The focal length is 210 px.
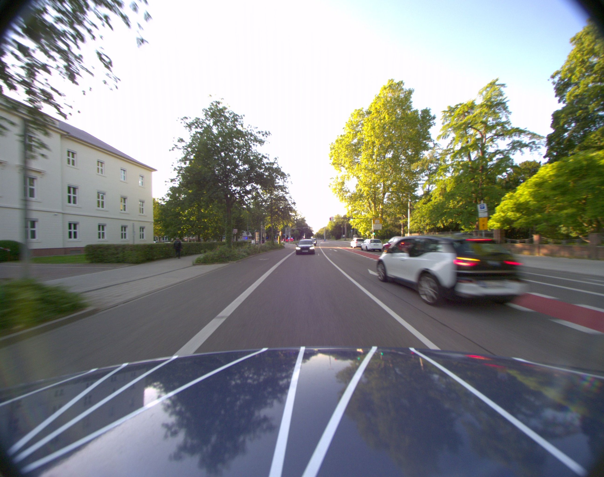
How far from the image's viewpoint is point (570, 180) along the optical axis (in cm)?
1202

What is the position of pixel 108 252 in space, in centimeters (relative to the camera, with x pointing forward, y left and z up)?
(1416, 1298, -77)

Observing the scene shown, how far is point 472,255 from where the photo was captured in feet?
12.5

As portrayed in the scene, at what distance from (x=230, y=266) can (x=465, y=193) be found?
23574 millimetres

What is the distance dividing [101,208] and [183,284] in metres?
28.4

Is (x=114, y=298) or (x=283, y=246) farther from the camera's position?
(x=283, y=246)

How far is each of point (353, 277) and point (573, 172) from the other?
14510mm

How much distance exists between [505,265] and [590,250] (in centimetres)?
1527

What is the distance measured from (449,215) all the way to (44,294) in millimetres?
28674

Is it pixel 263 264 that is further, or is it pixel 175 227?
pixel 175 227

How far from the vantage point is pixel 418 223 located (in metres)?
33.6

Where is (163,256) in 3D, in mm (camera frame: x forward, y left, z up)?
(17317, 11420, -1262)

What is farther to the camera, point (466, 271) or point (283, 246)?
point (283, 246)

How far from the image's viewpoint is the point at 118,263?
14.5 m

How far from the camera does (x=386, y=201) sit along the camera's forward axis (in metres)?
43.4

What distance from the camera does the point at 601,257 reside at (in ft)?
37.5

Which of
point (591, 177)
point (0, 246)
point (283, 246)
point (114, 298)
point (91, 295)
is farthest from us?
point (283, 246)

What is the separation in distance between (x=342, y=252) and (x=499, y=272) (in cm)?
1979

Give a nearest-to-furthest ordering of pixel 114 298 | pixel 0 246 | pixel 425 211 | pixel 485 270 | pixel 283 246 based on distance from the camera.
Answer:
pixel 485 270, pixel 114 298, pixel 0 246, pixel 425 211, pixel 283 246

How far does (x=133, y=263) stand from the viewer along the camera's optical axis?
14.0 metres

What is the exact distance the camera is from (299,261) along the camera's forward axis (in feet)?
50.0

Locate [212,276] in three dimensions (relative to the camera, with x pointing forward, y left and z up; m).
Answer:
(9.98, 4.27, -1.68)

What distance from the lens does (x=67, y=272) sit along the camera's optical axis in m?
11.6
